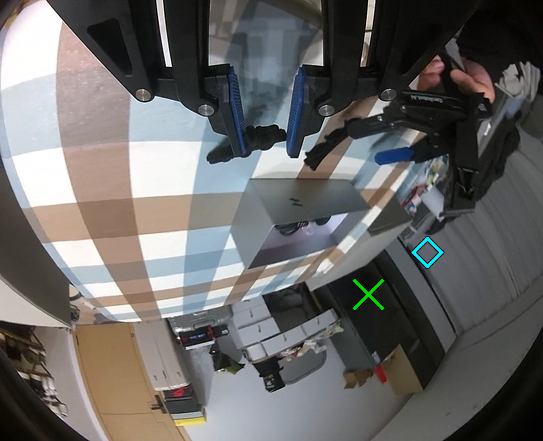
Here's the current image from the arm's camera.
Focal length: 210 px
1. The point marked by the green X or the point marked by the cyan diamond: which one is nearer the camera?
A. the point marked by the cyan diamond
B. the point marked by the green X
B. the point marked by the green X
